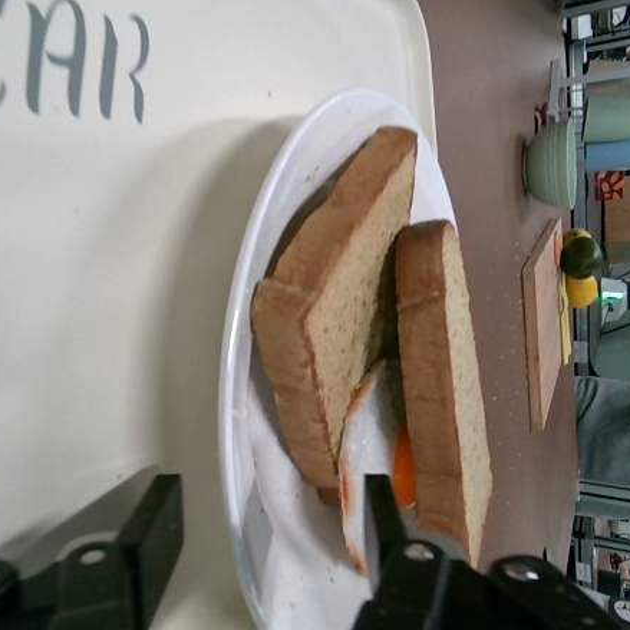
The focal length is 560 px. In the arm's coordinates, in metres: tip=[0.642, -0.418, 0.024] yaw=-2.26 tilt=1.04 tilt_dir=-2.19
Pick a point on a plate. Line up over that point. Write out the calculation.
Plate: pixel (300, 583)
Spot straight below the gripper: (258, 499)
Error right in the image ≈ 0.032 m
Error up in the image ≈ -0.044 m
Image right, in the arm's axes = (cos(yaw), sin(yaw)) = (cos(-2.26), sin(-2.26)) = (-0.636, -0.772)
Image up, in the arm's axes = (-sin(yaw), cos(yaw)) = (0.772, -0.636)
Move = error right × image right + error up × image up = 0.032 × (-0.636, -0.772) + (-0.044) × (0.772, -0.636) = (-0.054, 0.003) m
New position = tip + move = (0.642, -0.418) + (-0.054, 0.003) = (0.588, -0.415) m
Distance to move = √((-0.054)² + 0.003²) = 0.054 m
Lined up already (within 0.02 m)? 0.054 ≥ 0.02, so no
